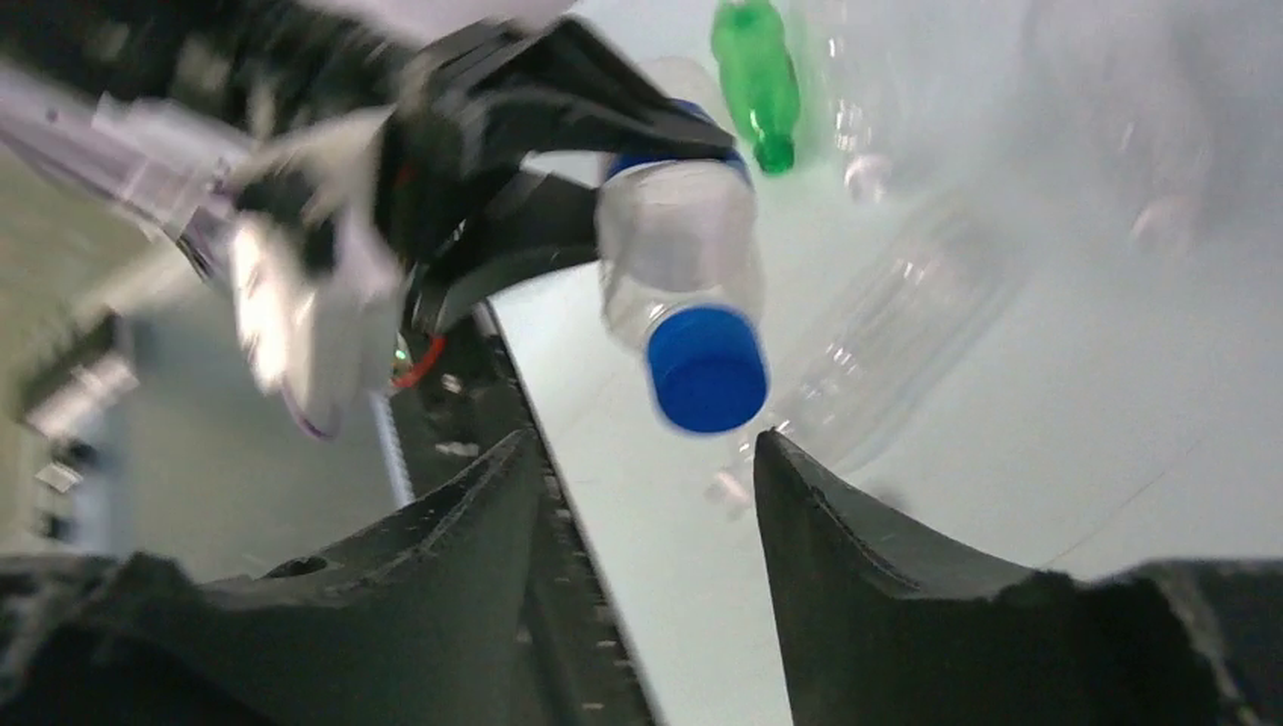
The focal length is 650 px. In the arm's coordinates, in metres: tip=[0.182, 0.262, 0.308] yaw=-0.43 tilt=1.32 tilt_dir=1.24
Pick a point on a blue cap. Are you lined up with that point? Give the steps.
Blue cap: pixel (705, 363)
Where the gripper would land if it went straight down: (816, 574)
Gap right in the image ≈ 0.015 m (measured in the arm's xy plane; from this camera angle, the point appears left of the landing spot)
Gap up in the image ≈ 0.019 m
Image right, in the arm's axes = (cos(yaw), sin(yaw)) = (cos(-0.43), sin(-0.43)) = (0.909, -0.417)
Image up, in the arm's axes = (-sin(yaw), cos(yaw)) = (0.417, 0.909)
Move = gap right × image right + gap up × image up = 0.015 × (0.909, -0.417) + 0.019 × (0.417, 0.909) = (0.022, 0.011) m
Target = tip + move = (0.182, 0.262) + (0.022, 0.011) = (0.204, 0.273) m
Distance to move = √(0.022² + 0.011²) = 0.025 m
Lined up (within 0.02 m)? 0.025 ≥ 0.02, so no
